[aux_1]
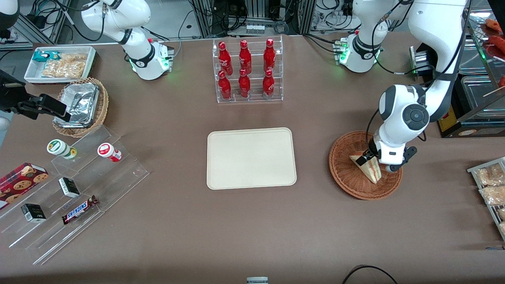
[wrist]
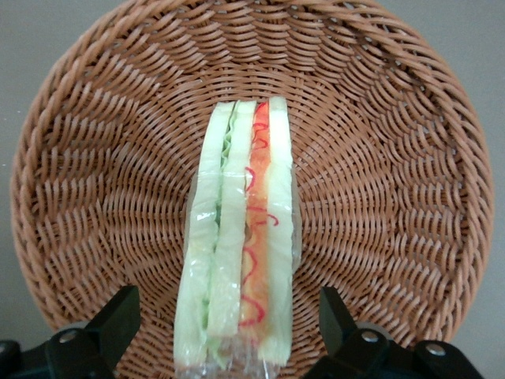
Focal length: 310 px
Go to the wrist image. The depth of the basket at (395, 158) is 21.6 cm.
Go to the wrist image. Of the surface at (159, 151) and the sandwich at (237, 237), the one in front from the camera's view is the sandwich at (237, 237).
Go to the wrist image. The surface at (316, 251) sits 23.0 cm from the camera.
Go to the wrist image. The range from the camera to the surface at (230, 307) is 12.5 cm.
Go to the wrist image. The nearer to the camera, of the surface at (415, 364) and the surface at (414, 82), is the surface at (415, 364).
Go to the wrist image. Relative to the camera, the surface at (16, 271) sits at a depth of 25.4 cm.
